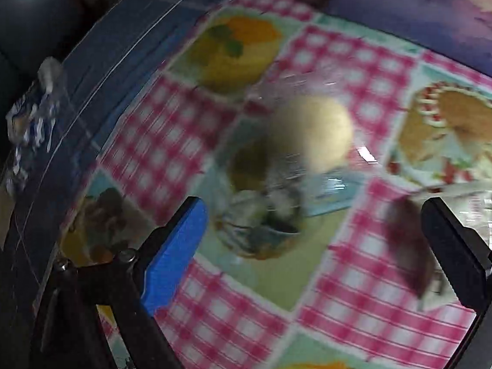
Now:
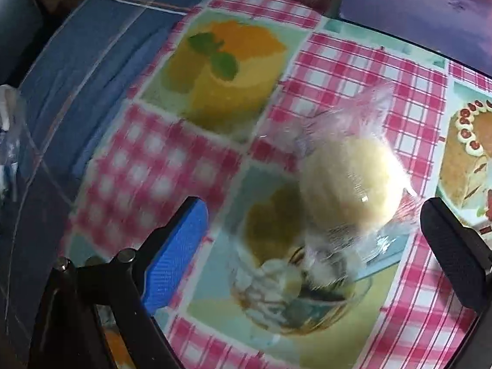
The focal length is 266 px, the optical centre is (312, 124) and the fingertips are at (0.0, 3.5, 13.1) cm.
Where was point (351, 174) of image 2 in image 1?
[307, 126]
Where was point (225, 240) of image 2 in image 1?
[213, 173]
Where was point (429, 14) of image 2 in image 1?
[401, 7]
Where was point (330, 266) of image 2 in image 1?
[290, 201]
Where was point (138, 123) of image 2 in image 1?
[163, 88]
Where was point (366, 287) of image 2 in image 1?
[318, 225]
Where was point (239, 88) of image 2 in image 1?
[242, 64]
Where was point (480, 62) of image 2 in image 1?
[450, 49]
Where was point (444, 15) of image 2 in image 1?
[413, 8]
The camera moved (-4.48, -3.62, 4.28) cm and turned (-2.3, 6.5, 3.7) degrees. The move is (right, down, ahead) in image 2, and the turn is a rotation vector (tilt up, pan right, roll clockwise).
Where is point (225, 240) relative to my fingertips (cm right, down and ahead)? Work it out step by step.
Same point in image 1: (213, 173)
Lens distortion: too large to triangulate
Depth ≈ 15.2 cm
Right of the camera ≈ -5.6 cm
Down from the camera ≈ 7.4 cm
Offset = (right, down, depth) - fingertips = (-5.6, 7.4, 15.2) - (0.0, 3.5, 13.1) = (-5.6, 3.9, 2.1) cm
Between the fingers? no
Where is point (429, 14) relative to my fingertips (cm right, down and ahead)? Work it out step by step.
Same point in image 1: (401, 7)
Lens distortion: too large to triangulate
Depth ≈ 19.2 cm
Right of the camera ≈ 9.7 cm
Down from the camera ≈ -9.2 cm
Offset = (right, down, depth) - fingertips = (9.7, -9.2, 19.2) - (0.0, 3.5, 13.1) = (9.7, -12.7, 6.1) cm
Between the fingers? no
